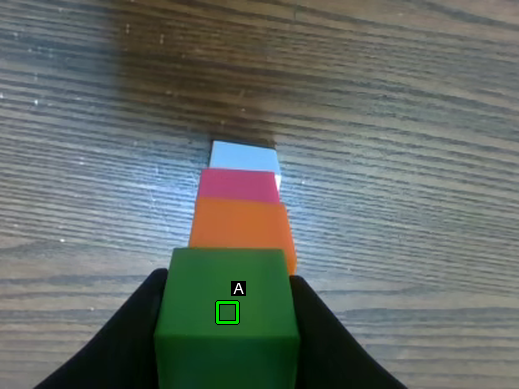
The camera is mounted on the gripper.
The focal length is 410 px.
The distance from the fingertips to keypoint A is two centimetres.
